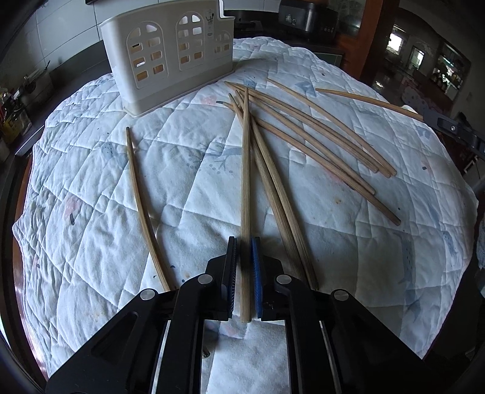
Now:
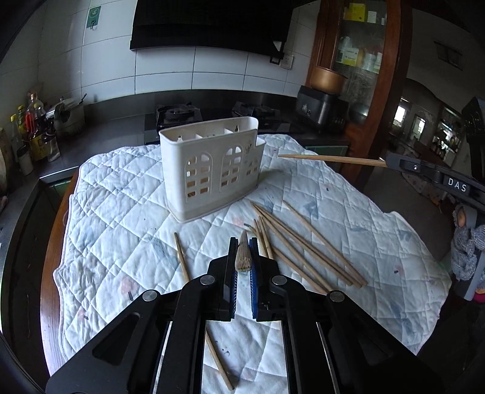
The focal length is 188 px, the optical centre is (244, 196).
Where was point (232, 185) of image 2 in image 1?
[197, 63]
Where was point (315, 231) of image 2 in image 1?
[315, 106]
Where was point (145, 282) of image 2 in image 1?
[88, 196]
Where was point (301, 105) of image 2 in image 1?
[284, 16]
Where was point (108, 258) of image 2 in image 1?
[58, 184]
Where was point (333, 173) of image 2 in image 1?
[328, 64]
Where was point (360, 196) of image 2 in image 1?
[364, 86]
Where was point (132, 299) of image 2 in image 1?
[73, 222]
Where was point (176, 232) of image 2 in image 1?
[128, 127]
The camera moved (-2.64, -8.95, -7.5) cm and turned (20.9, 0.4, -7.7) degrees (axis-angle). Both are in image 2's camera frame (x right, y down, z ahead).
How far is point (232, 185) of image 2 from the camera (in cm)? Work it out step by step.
In image 1: (197, 63)
Lens distortion: too large to triangulate
Depth ≈ 34.0 cm
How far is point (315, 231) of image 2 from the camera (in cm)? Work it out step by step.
In image 1: (315, 106)
Lens distortion: too large to triangulate
Depth ≈ 33.1 cm
